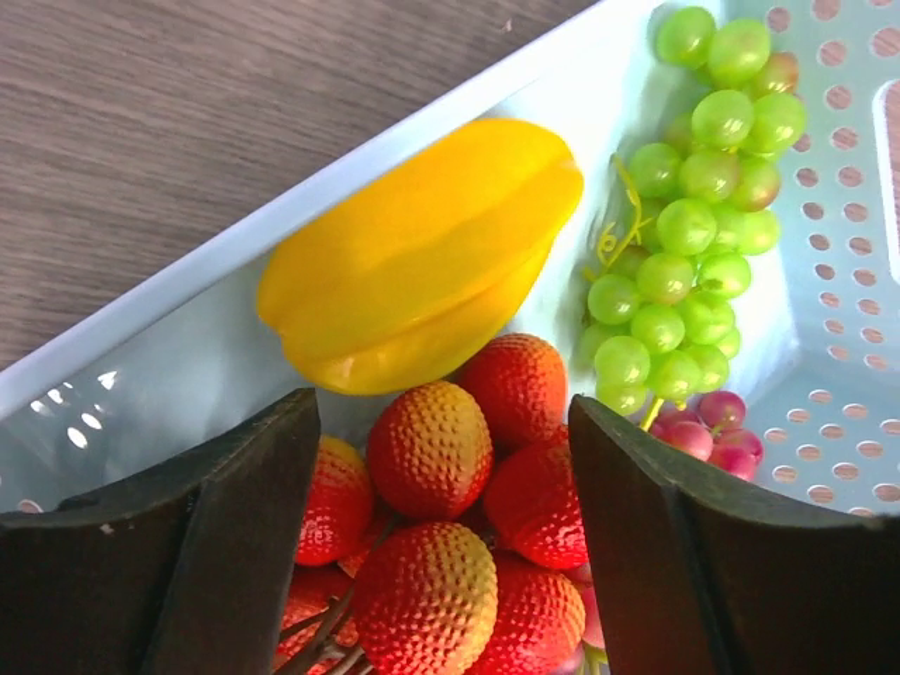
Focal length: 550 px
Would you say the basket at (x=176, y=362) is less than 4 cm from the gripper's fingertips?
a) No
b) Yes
a
